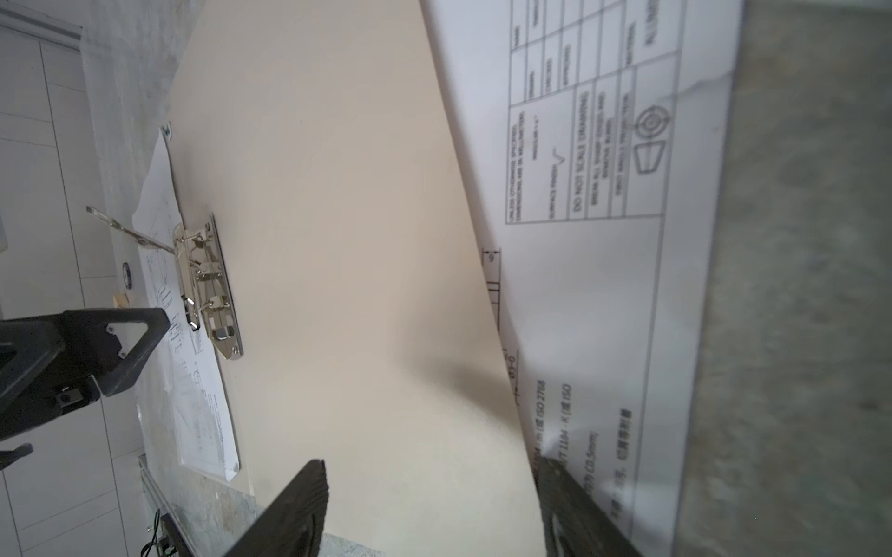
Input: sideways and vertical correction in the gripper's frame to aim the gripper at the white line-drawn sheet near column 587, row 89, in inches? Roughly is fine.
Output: To line the gripper up with the white line-drawn sheet near column 587, row 89 in its own frame, it should move 2 inches to the right and 4 inches up.
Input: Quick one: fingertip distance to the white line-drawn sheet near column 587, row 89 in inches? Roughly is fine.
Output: Around 4 inches to the white line-drawn sheet near column 587, row 89.
